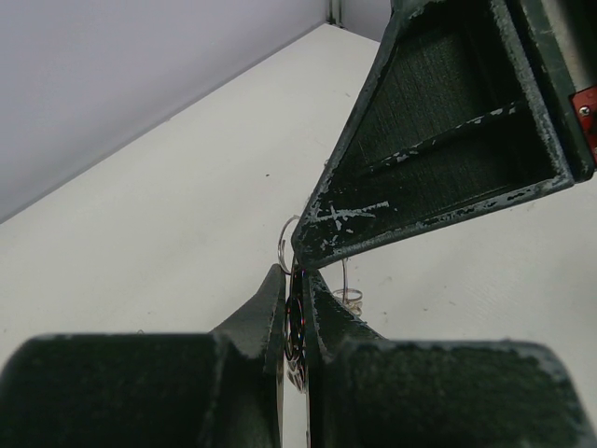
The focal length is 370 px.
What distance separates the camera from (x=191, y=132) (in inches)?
23.76

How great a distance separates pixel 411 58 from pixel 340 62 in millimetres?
625

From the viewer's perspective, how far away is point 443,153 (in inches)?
4.29

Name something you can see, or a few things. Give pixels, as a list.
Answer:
- keyring [285, 244]

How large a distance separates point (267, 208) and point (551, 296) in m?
0.34

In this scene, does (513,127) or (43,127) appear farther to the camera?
(43,127)

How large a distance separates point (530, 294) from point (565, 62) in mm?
366

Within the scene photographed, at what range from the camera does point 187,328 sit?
40.5cm

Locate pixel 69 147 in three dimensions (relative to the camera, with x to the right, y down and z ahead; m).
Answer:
(-0.359, -0.125, 0.567)

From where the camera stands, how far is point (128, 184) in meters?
0.55

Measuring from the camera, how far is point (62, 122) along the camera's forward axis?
540mm

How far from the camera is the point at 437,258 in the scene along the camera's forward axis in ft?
1.38

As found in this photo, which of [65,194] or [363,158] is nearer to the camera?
[363,158]

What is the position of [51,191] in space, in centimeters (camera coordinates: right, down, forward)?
(-38.7, -5.6, 56.8)

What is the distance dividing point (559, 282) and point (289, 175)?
34.8 centimetres

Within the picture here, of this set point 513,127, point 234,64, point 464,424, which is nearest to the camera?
point 464,424

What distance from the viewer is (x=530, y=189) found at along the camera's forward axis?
0.316ft

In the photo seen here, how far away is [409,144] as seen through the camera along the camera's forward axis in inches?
4.42
